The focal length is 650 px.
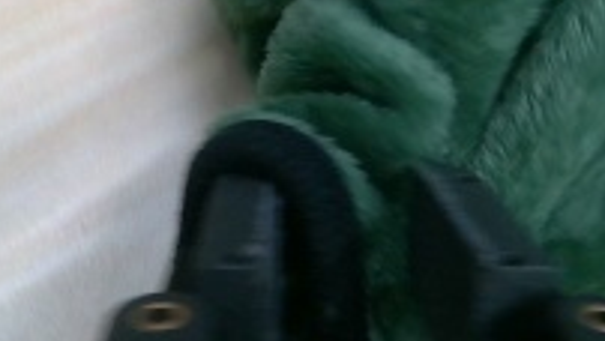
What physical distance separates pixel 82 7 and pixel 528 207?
0.361ft

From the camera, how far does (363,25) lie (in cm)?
10.7

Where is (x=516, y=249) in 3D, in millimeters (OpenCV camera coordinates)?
(24, 9, 74)

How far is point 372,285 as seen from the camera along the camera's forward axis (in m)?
0.098

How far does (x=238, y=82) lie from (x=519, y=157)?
0.234ft

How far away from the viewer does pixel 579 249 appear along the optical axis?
0.345 feet

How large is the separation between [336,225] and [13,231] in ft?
0.234

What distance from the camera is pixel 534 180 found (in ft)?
0.338

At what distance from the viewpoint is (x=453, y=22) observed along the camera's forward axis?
105 mm

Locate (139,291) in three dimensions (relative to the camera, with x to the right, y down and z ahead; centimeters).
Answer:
(-3.2, 2.4, 12.5)

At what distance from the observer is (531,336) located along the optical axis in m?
0.071

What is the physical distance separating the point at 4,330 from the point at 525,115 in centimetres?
9.9

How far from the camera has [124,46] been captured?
0.492 feet

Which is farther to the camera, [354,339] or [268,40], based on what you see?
[268,40]

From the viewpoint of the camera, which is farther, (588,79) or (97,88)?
(97,88)

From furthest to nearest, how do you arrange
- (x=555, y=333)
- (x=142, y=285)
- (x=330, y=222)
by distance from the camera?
(x=142, y=285) → (x=330, y=222) → (x=555, y=333)

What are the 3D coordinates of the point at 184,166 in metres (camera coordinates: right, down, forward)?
(-0.025, -0.001, 0.139)

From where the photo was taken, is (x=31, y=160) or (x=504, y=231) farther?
(x=31, y=160)

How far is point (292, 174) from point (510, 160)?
0.037 metres

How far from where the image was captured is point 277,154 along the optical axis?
0.091 m

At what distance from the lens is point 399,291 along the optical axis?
0.098 metres

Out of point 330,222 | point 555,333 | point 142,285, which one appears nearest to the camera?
point 555,333

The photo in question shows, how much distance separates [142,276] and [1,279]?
26mm
